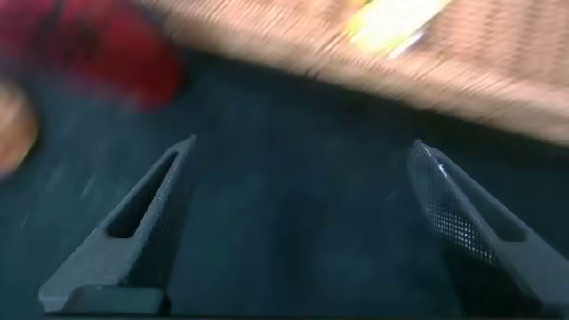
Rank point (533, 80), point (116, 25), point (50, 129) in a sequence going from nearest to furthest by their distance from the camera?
point (116, 25)
point (533, 80)
point (50, 129)

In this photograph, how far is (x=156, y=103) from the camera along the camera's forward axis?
0.23 metres

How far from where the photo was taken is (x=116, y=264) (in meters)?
0.07

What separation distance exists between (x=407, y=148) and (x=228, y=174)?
0.466 ft

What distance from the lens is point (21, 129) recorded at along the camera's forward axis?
0.745 ft

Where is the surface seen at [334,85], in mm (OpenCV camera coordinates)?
(41, -60, 225)

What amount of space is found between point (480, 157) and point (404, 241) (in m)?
0.09

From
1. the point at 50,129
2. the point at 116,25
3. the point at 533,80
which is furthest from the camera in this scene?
the point at 50,129

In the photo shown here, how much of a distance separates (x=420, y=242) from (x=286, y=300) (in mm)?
117

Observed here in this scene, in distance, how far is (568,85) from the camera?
20.9 centimetres

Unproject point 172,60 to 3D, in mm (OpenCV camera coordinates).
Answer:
(-80, -76, 211)

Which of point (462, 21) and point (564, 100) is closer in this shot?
point (564, 100)

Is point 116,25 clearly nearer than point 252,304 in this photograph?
Yes

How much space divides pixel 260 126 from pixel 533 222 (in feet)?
0.74

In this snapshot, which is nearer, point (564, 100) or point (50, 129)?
point (564, 100)

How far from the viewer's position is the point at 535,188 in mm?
219

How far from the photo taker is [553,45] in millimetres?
208

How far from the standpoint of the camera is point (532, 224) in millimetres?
220

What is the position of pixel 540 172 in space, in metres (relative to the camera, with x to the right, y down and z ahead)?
(0.198, 0.007, 0.219)

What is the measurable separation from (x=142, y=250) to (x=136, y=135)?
0.19 m

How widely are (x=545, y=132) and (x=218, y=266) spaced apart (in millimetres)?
273

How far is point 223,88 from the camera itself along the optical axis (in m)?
0.23

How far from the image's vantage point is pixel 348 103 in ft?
0.74
